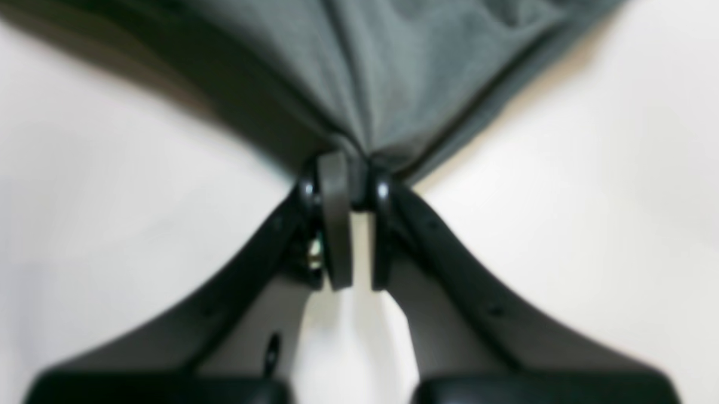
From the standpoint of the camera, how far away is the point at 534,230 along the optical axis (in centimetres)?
14.6

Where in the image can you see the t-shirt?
[403, 61]

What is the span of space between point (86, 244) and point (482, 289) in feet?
0.412

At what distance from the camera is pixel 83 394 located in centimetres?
3.8

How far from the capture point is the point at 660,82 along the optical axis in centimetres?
16.1

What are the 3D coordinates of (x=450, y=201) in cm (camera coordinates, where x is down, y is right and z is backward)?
(0.0, 3.8, -13.8)

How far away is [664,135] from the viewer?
16.2 centimetres

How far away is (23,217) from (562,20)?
0.216 metres

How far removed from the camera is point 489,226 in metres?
0.142

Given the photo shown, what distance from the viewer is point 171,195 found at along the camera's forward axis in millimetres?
116

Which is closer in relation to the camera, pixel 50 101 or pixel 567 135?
pixel 50 101

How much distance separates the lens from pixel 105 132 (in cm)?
11.1

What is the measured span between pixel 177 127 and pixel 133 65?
0.95 inches

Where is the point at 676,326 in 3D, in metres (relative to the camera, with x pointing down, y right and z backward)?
(0.064, 0.164, -0.169)

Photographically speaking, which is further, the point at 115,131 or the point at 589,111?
the point at 589,111

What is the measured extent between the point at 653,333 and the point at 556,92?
13.1 cm

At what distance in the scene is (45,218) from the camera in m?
0.107

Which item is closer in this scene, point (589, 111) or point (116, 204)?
point (116, 204)
